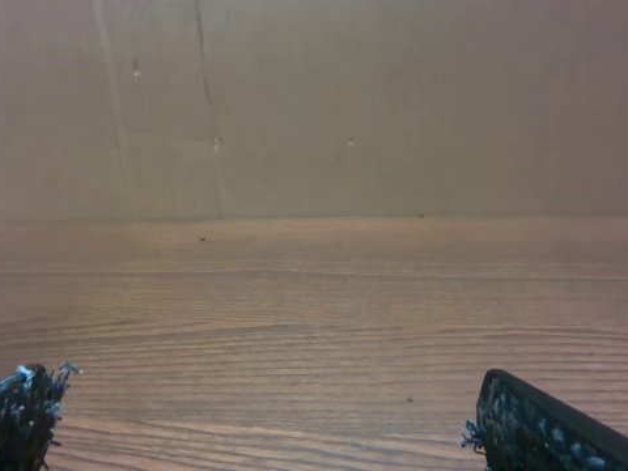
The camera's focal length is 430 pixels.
Say whether the spot at pixel [332, 225] is located less than 80 centimetres from the camera that shot this.
Answer: Yes.
Distance of the spot at pixel [523, 199] relative to the spot at pixel [79, 152]? Reply in plain English.
Answer: The Euclidean distance from the spot at pixel [79, 152] to the spot at pixel [523, 199] measures 65 centimetres.
How far is the spot at pixel [495, 22] from where the picture was taken? Reply in plain English.
Answer: In camera coordinates, the spot at pixel [495, 22] has a depth of 52 centimetres.
What distance is the spot at pixel [79, 152] from the camera at? Reply in plain English.
Answer: As far as I can tell, the spot at pixel [79, 152] is 61 centimetres from the camera.
